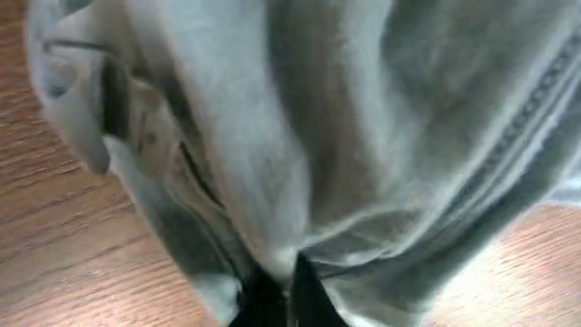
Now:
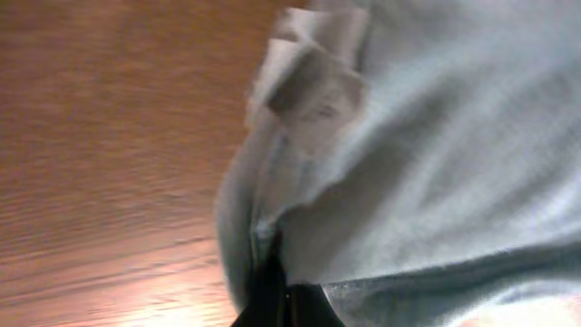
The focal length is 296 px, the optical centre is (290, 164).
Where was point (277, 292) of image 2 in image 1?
on the gripper
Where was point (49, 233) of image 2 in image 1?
out of view
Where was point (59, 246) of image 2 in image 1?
out of view
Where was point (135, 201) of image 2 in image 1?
out of view
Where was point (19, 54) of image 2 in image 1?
out of view
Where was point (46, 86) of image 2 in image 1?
out of view
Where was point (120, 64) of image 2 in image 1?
out of view
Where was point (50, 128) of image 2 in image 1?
out of view
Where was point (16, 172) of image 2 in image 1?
out of view
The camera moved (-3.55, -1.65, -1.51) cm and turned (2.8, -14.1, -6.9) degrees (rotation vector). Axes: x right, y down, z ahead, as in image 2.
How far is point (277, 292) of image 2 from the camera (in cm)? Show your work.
In image 1: it moves with the camera, so can't triangulate
Depth by eye ≈ 6.8 cm
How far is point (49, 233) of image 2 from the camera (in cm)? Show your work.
In image 1: out of view, so can't triangulate
Depth by eye ≈ 12.5 cm
